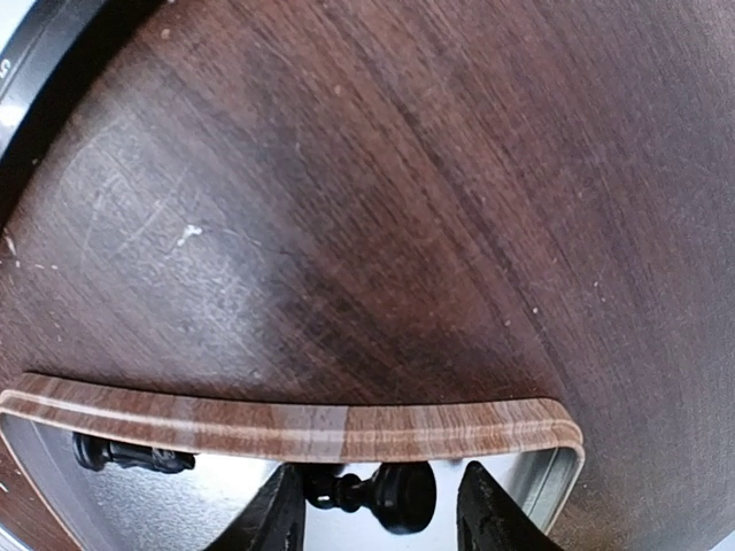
1. How far does the point at 554,25 sit from the point at 350,279? In centimeters, please.
6.7 centimeters
2. Guess how far the point at 154,96 is from the lens. In centimeters, please.
6.2 centimeters
3. Give the depth of the point at 350,279 relative to the camera. In centimeters, please.
7.8 centimeters
4. What's the 3D distance the point at 114,474 to the point at 446,212? In centimeters, please.
12.6 centimeters
5. What is the direct line distance between the point at 154,96 and the point at 574,253? In centimeters, please.
9.3 centimeters
6. What's the camera's distance to the point at 446,212? In centimeters, please.
7.4 centimeters
7. whats closer to the camera the point at 114,474 or the point at 554,25
the point at 554,25
8. Could you estimate how far the point at 574,253 is from the camera? In centimeters, please.
7.8 centimeters
